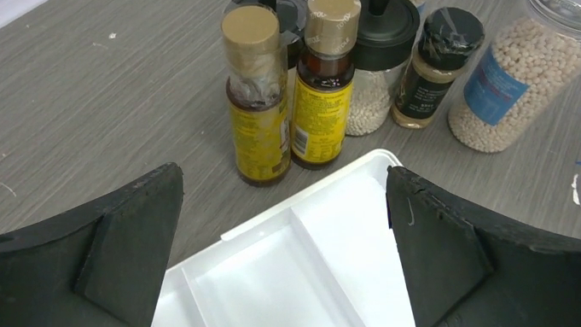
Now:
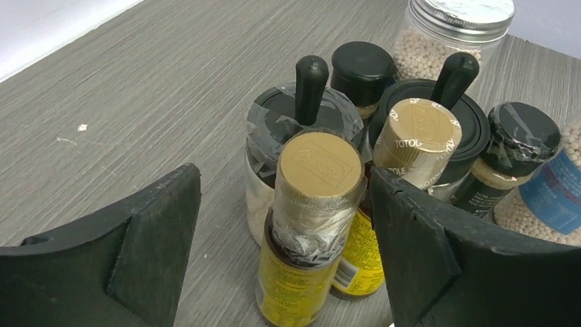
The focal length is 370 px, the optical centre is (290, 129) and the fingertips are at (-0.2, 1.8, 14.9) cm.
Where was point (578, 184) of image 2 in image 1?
[497, 78]
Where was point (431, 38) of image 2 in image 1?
out of view
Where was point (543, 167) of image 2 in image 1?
[477, 67]
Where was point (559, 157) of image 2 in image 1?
[487, 56]
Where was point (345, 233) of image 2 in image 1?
[276, 84]
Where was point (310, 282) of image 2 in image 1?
[257, 125]
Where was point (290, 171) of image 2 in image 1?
[227, 28]
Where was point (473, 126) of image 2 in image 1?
[406, 22]
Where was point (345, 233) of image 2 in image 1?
[275, 83]
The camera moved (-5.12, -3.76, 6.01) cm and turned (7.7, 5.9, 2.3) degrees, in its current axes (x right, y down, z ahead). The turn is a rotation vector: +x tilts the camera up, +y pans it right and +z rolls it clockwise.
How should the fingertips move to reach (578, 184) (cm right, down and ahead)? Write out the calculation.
In image 1: (497, 78)
Lens distortion: small
Corrected for the turn = (497, 78) rotated by (-7.7, -5.9, -2.3) degrees = (447, 122)
Disparity in x = 447 - 578 = -131 px
Pixels from centre = 447 - 290 = 157 px
Depth = (focal length * move right - pixels from centre * move ahead) / disparity = (370 * (-5.12) - 157 * 6.01) / (-131) = (-1894.4 - 943.57) / (-131) = -2837.97 / (-131) = 21.7 cm
Right of the camera ≈ 17.1 cm
Down from the camera ≈ 3.3 cm
Offset = (right, down, depth) - fingertips = (17.1, 3.3, 21.7) - (-0.2, 1.8, 14.9) = (17.3, 1.5, 6.8) cm
Would the fingertips close on that exact spot? no
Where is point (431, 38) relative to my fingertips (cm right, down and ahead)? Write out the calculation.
In image 1: out of view, so can't triangulate
Depth by eye ≈ 21.4 cm
Right of the camera = (x - centre x) * depth / focal length = (431 - 290) * 21.4 / 370 = 8.2 cm
Down from the camera = (y - centre y) * depth / focal length = (38 - 129) * 21.4 / 370 = -5.3 cm
Offset = (right, down, depth) - fingertips = (8.2, -5.3, 21.4) - (-0.2, 1.8, 14.9) = (8.4, -7.1, 6.5) cm
Would the fingertips close on that exact spot? no
